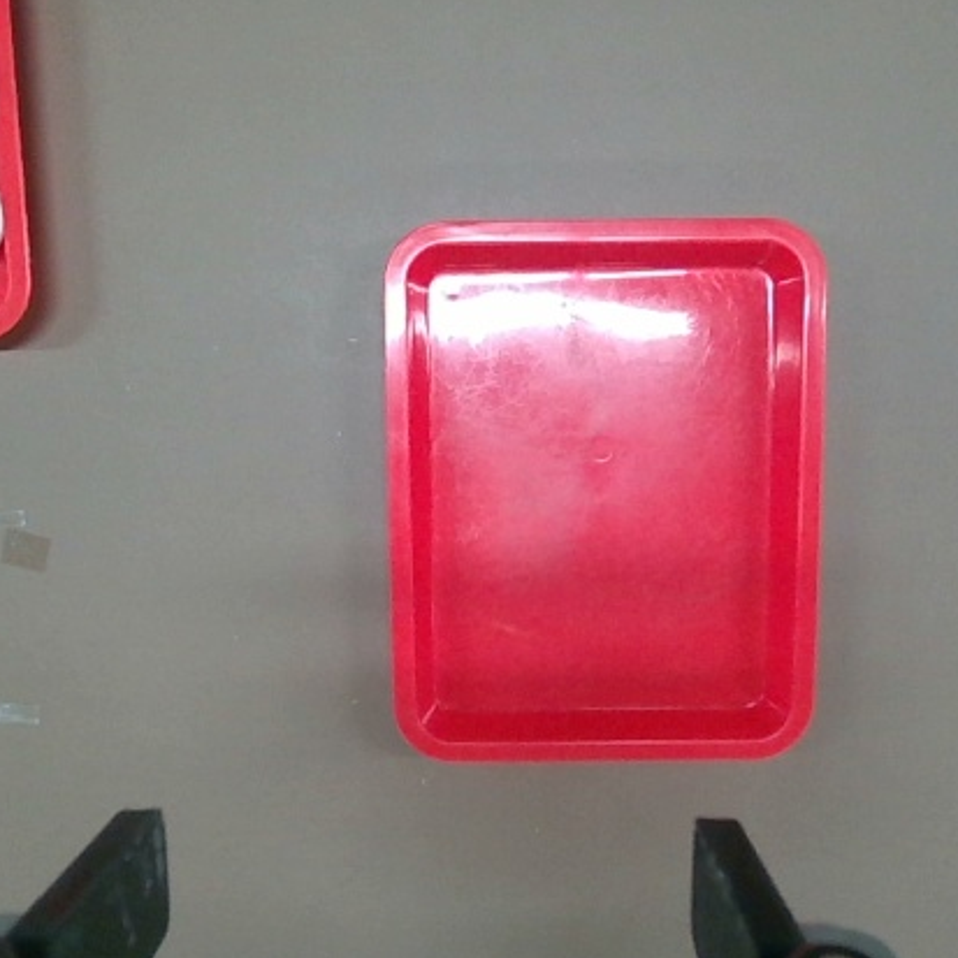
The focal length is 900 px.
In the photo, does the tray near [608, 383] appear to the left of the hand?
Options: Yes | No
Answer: No
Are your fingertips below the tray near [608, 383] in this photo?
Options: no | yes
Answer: yes
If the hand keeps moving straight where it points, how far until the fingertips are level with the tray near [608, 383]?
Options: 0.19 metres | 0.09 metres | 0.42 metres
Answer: 0.42 metres
